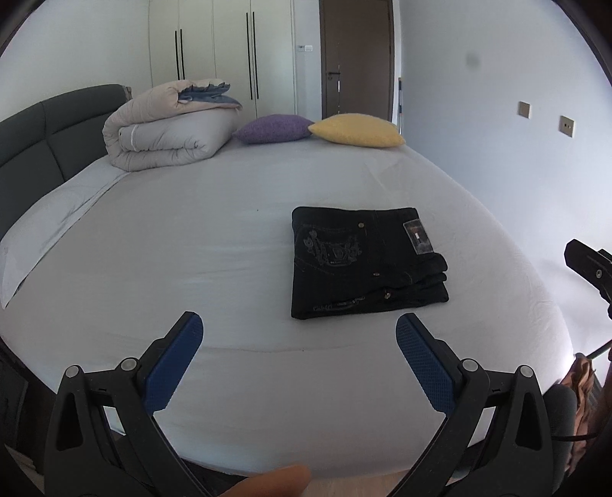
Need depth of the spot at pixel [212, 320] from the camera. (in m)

0.352 metres

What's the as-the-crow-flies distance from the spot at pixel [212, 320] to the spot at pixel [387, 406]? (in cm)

28.8 centimetres

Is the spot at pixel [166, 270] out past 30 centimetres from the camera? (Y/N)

Y

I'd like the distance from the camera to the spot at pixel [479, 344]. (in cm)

28.6 centimetres

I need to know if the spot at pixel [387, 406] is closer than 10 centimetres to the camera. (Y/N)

N

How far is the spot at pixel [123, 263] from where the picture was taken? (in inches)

18.2 inches

